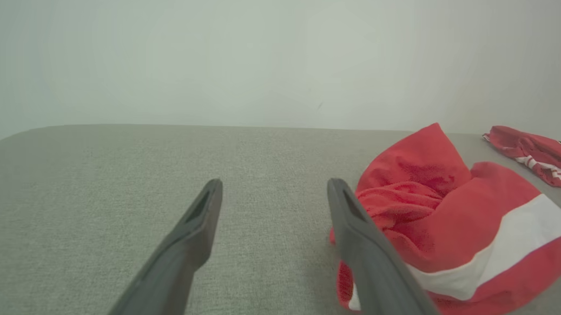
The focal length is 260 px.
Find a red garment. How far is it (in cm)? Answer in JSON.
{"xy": [481, 235], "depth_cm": 18.7}
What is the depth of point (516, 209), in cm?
23.2
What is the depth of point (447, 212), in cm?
18.1
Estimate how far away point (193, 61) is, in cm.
55.2
